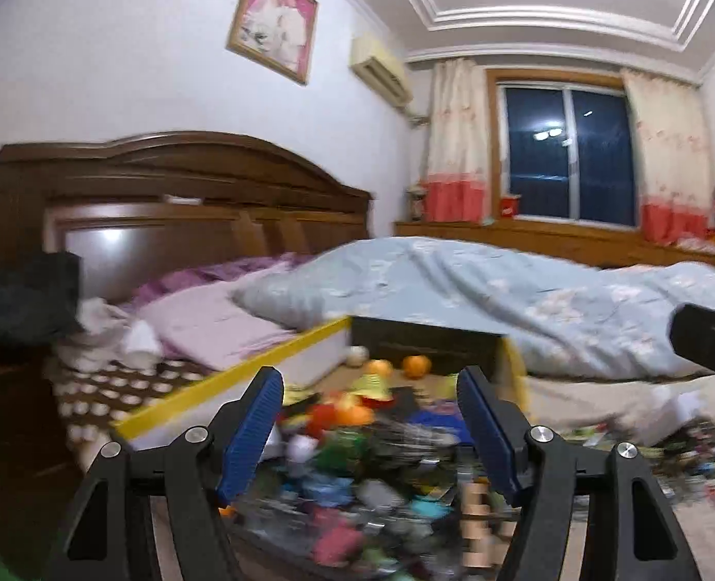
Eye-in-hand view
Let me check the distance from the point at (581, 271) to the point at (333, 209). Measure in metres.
1.342 metres.
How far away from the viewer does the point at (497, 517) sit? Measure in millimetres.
157 millimetres.
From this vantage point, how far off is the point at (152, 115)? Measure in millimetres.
809 millimetres.
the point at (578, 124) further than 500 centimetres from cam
No.
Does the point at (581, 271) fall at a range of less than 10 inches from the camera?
No.
